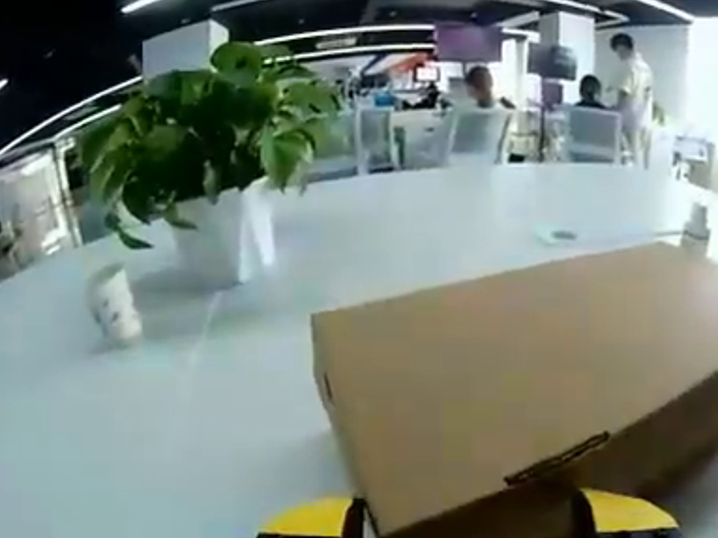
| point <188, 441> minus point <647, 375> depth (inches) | 6 |
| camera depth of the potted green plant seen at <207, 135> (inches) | 16 |
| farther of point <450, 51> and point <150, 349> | point <450, 51> |
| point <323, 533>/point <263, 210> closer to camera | point <323, 533> |
